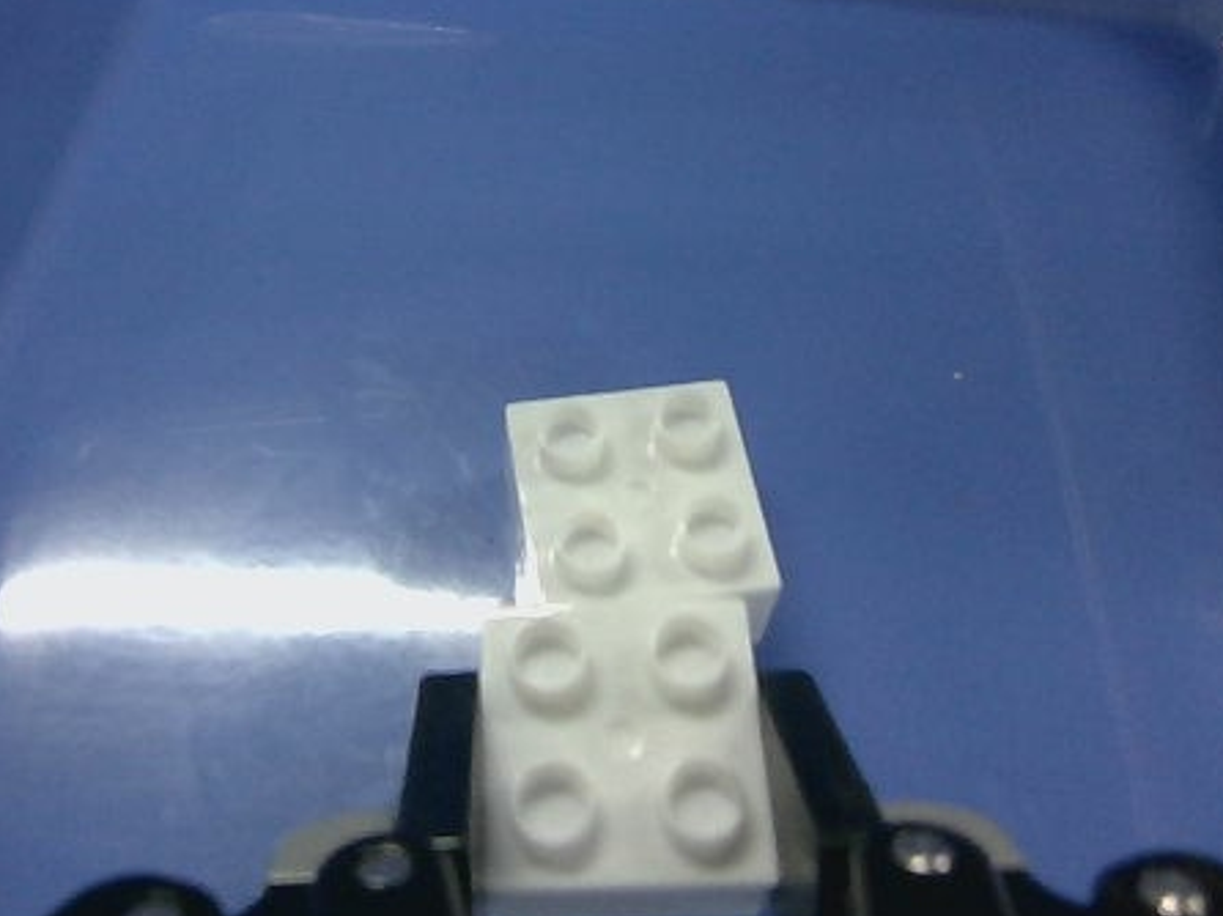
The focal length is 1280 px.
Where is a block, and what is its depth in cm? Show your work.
Location: (634, 478)
Edge pixels: (525, 522), (757, 506)
Size in the image = sqrt((757 - 525)**2 + (522 - 506)**2) = 233 px
Real size ~ 3.1 cm
Depth = focal length * real size / size in the image = 1280 * 3.1 / 233 = 17.0 cm
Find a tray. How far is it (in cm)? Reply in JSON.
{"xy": [316, 108], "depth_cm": 24.1}
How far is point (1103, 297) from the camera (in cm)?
21.5
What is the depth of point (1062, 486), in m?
0.19
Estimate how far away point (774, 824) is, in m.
0.14
